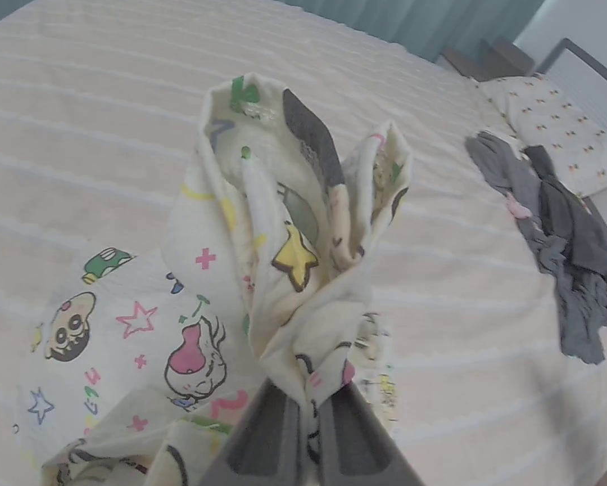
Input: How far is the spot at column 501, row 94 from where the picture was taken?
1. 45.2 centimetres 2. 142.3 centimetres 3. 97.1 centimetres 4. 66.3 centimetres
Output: 3
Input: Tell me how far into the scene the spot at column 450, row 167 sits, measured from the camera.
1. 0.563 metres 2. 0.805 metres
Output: 1
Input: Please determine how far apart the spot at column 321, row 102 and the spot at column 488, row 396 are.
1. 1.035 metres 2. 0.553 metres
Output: 2
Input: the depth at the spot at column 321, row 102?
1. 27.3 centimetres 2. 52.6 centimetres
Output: 2
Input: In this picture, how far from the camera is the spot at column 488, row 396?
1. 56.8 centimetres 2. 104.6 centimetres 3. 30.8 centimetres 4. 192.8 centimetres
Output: 3
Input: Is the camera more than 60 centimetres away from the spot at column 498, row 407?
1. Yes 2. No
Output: 2
